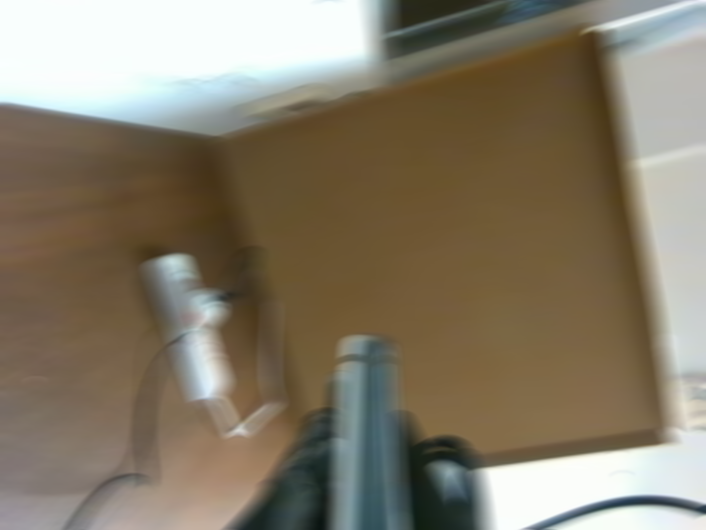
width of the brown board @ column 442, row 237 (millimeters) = 754
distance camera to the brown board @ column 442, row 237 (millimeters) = 977
